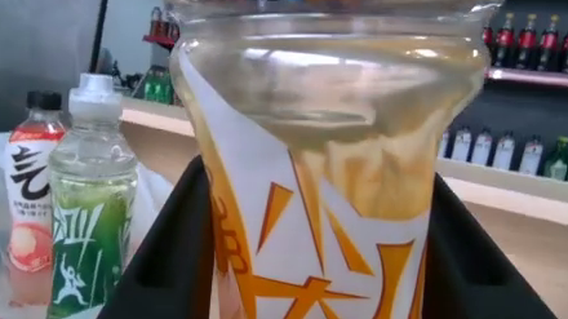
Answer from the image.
**How far into the scene is the spot at pixel <35, 123>, counting from the camera? Use cm.**
Approximately 39.2 centimeters.

**Give me the depth of the spot at pixel <159, 140>. Use cm.**
Estimated at 71.0 centimeters.

**Distance of the spot at pixel <53, 168> from the lens? Use cm.**
Close to 32.7 centimeters.

